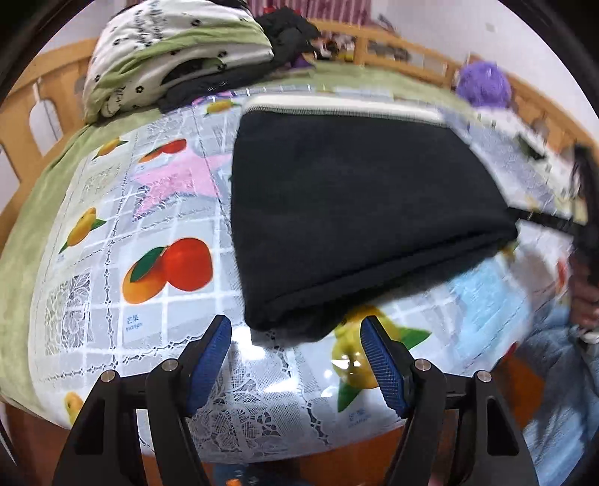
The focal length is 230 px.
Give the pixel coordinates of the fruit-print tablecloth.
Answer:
(157, 232)

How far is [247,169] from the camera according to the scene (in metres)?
0.20

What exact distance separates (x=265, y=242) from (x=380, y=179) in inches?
4.61

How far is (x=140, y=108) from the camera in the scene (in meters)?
0.47

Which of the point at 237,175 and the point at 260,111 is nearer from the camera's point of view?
the point at 237,175

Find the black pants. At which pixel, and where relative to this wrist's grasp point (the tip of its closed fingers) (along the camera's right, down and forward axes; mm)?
(359, 209), offset (47, -71, 29)

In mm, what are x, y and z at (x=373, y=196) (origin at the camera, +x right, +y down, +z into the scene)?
(61, -49, 169)

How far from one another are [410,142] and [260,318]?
0.25 metres

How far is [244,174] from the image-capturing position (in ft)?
0.63

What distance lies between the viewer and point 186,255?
0.572 feet

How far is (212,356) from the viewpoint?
0.297 feet

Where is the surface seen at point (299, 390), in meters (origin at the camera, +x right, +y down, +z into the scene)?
(0.002, 0.081, 0.126)

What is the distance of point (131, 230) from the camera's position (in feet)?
0.62

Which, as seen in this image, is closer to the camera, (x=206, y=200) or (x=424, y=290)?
(x=424, y=290)

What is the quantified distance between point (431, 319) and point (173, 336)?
19.1 cm

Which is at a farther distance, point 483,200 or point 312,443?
point 483,200

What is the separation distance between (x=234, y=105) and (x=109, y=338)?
450 millimetres

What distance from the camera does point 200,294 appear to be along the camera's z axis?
156mm

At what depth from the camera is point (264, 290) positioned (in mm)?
122
